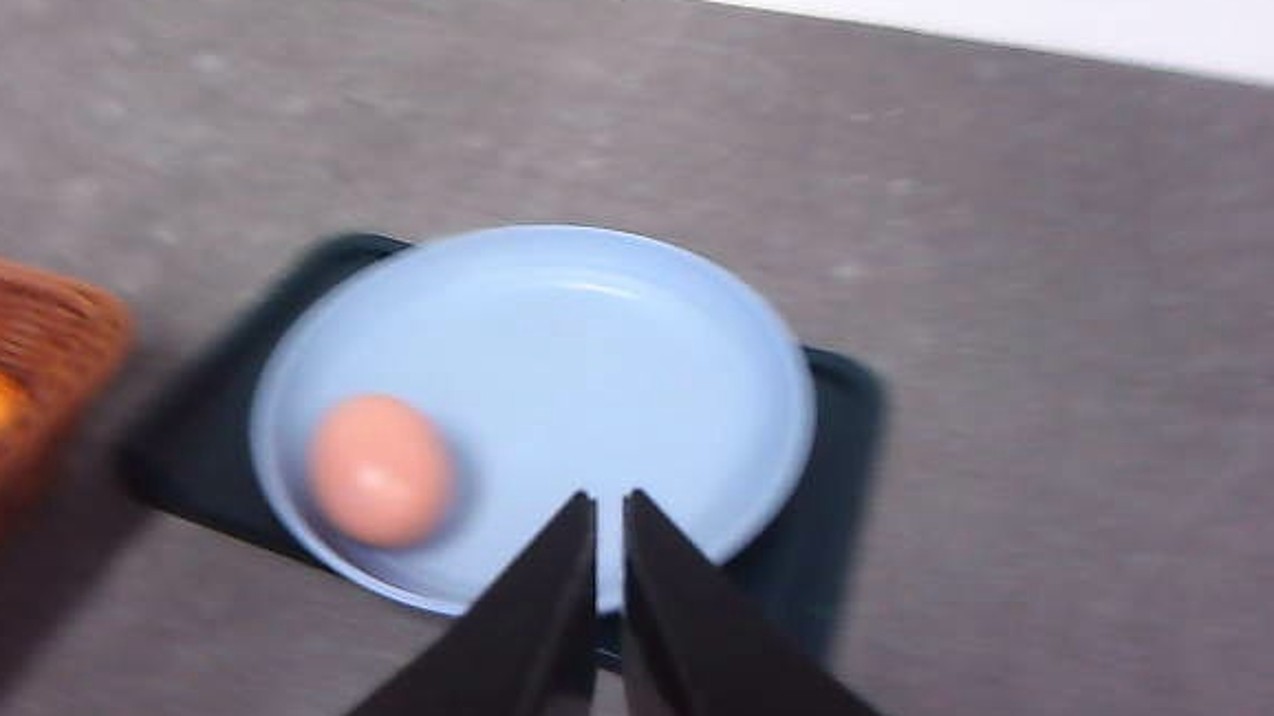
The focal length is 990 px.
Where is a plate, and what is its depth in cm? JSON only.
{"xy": [602, 362], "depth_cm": 41.0}
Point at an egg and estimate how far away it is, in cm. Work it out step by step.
Position in the image: (378, 459)
Edge pixels: (381, 395), (381, 545)
Span in pixels = 545 − 395 = 150 px
Physical span ≈ 5.0 cm
Depth = focal length × physical span ÷ span in pixels = 990 × 5.0 ÷ 150 = 33.0 cm
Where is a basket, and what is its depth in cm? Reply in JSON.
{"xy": [49, 329], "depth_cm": 36.0}
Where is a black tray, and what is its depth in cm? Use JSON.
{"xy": [186, 461], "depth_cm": 37.1}
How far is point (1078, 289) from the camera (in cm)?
47.2
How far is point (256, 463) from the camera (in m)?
0.37
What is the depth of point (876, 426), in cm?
39.2
